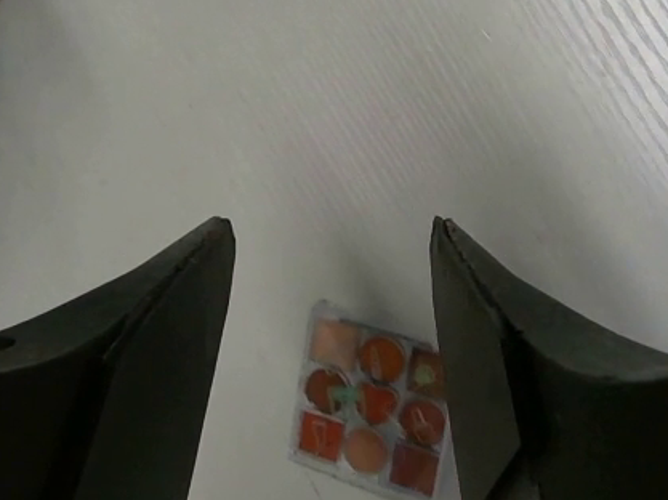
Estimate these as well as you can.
Question: How far apart are the fingertips and the square pinkish palette at pixel x=369, y=417?
Answer: Distance is 14.2 centimetres.

